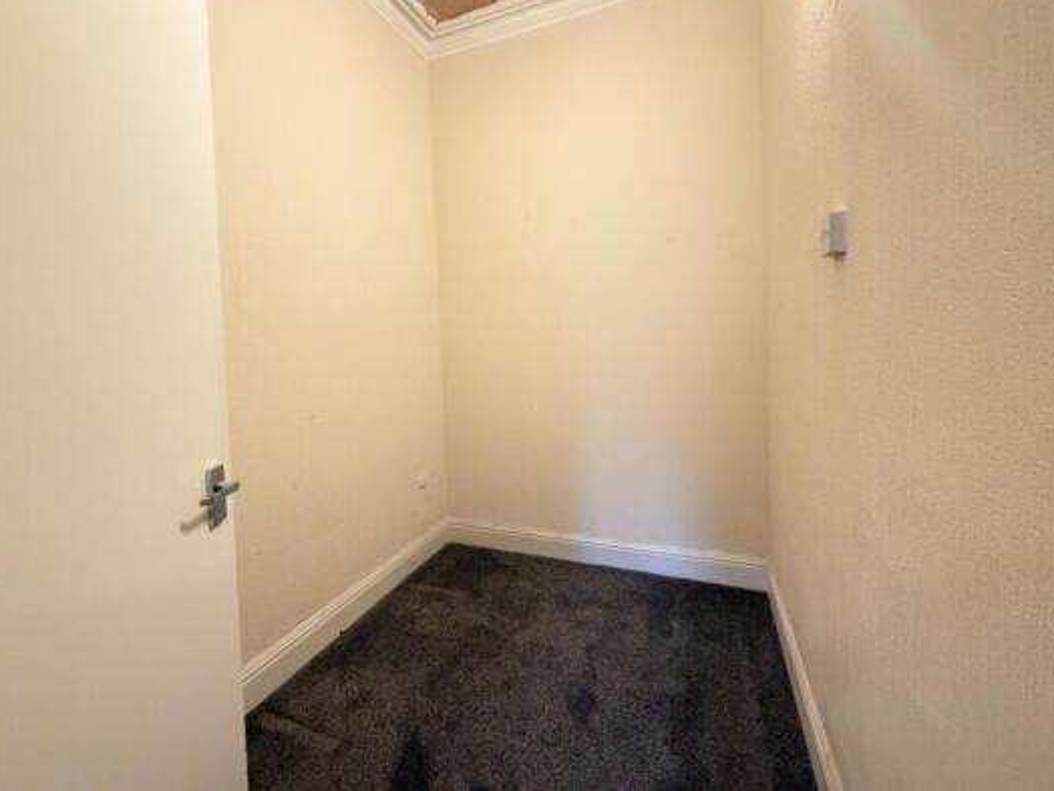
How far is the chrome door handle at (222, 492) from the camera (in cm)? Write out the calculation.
Opposite edges: (222, 463), (212, 530)
Actual size ~ 11.8 cm
Size in the image = sqrt((222 - 212)**2 + (530 - 463)**2) = 68 px
Focal length ~ 470 px
Depth = focal length * actual size / size in the image = 470 * 11.8 / 68 = 81.6 cm
